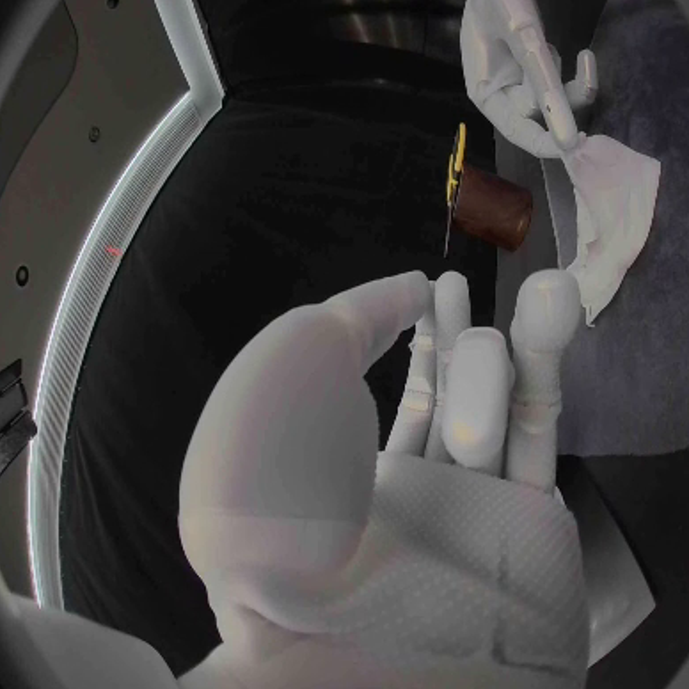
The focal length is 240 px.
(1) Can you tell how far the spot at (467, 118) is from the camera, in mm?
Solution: 880 millimetres
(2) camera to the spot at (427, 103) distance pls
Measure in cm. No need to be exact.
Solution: 92 centimetres
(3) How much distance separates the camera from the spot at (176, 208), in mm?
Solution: 934 millimetres
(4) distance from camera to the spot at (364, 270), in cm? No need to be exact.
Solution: 79 centimetres
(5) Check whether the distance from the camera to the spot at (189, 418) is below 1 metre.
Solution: yes
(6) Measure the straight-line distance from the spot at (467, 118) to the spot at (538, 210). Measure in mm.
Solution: 1032 millimetres
